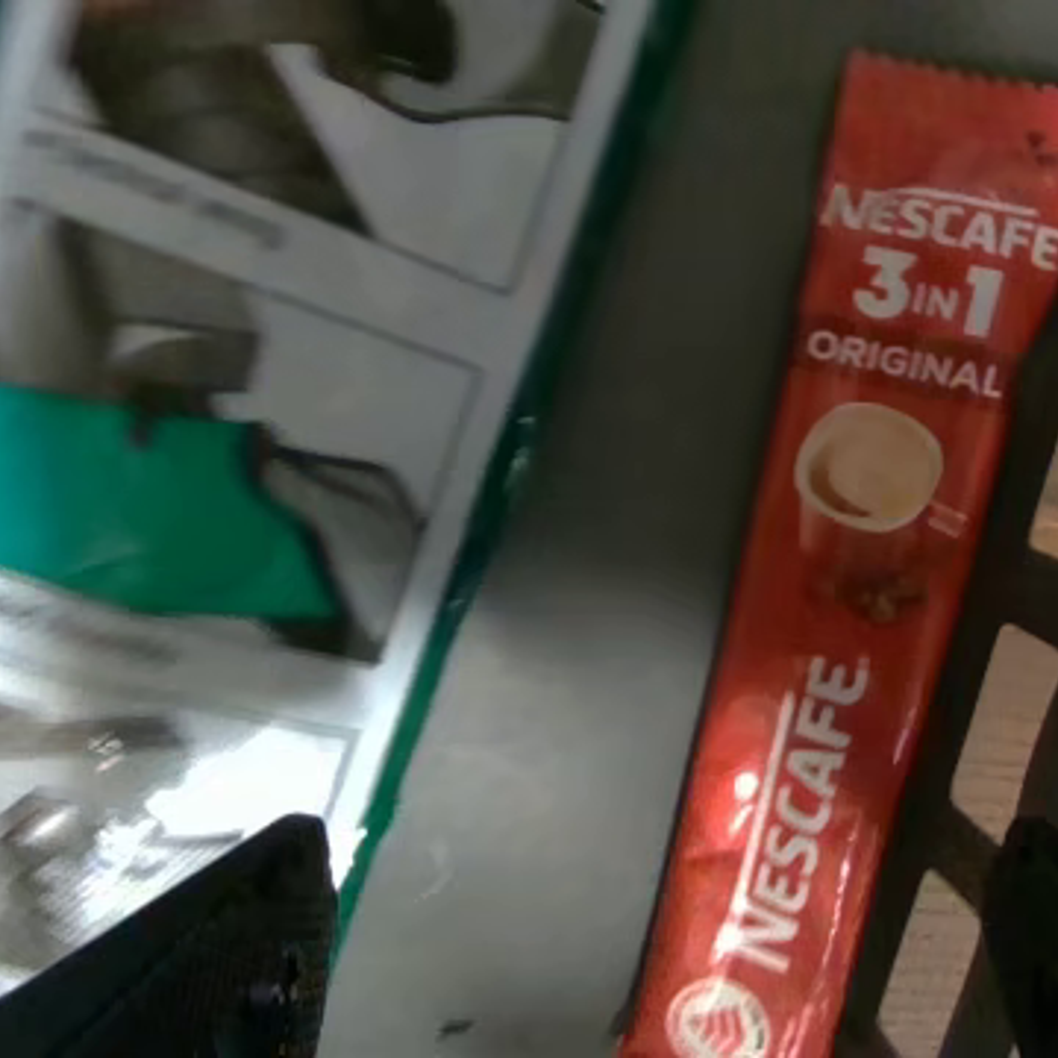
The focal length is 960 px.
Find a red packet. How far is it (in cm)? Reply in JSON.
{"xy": [962, 151], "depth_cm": 11.7}
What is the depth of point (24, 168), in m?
0.098
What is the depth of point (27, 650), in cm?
10.9
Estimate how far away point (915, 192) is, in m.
0.118
